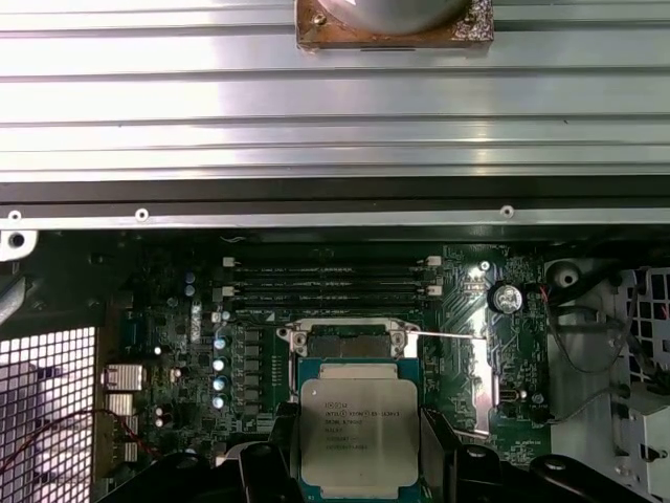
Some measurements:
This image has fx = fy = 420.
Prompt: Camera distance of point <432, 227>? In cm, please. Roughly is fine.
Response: It's 16 cm away.

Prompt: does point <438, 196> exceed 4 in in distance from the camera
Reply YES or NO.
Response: YES

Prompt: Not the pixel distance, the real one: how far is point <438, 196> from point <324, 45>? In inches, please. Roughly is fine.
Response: Around 9 in.

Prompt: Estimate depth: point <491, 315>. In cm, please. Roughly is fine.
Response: About 30 cm.

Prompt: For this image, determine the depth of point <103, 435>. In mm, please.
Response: It's 268 mm away.

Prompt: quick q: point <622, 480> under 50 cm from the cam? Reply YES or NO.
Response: YES

